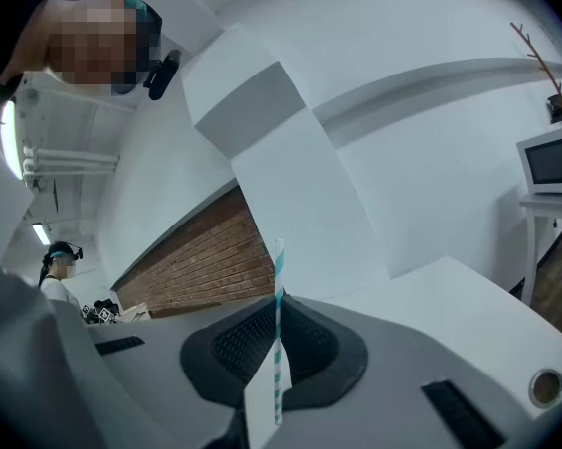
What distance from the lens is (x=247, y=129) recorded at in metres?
0.526

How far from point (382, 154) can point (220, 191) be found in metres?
0.823

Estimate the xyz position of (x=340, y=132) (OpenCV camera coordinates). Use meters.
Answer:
(0.282, -0.431, 0.611)

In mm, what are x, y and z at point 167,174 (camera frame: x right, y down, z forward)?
(-797, -349, 874)

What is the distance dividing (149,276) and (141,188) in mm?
1096

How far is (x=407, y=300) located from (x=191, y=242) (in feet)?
4.167

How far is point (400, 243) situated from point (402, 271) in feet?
0.465

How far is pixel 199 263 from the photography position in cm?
104.1

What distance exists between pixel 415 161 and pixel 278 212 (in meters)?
0.665

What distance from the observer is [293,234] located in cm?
55.9

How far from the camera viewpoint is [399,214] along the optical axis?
573 mm

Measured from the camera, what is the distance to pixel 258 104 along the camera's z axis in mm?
456

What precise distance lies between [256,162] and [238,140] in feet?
0.405

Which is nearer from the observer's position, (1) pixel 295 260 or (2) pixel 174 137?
(1) pixel 295 260

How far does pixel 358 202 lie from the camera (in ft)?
1.532

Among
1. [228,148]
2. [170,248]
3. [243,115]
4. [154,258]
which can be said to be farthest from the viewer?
[154,258]

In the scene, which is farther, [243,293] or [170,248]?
[170,248]

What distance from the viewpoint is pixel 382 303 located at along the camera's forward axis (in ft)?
1.287

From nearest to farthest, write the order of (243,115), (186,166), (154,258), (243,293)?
(243,115)
(186,166)
(243,293)
(154,258)

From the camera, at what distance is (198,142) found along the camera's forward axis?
0.748 metres

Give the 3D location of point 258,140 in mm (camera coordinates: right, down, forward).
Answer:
(-93, -344, 560)

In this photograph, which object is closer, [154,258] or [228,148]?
[228,148]

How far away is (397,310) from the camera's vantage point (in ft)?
1.107
